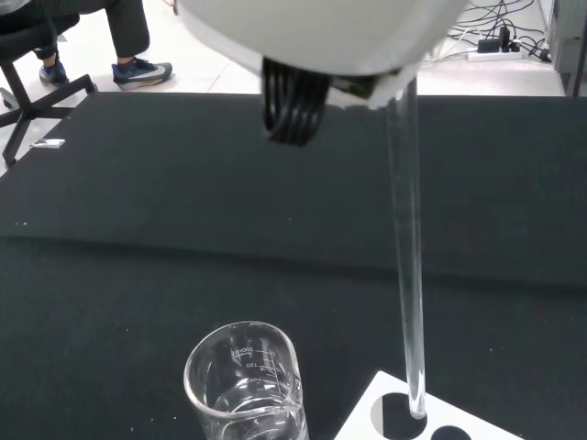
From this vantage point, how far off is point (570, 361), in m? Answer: 0.422 metres
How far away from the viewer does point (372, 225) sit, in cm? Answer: 56.5 centimetres
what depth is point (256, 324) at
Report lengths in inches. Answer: 14.1 inches
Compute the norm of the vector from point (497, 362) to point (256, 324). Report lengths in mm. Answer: 195 millimetres
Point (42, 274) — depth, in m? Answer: 0.562 metres
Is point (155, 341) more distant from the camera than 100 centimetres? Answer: No
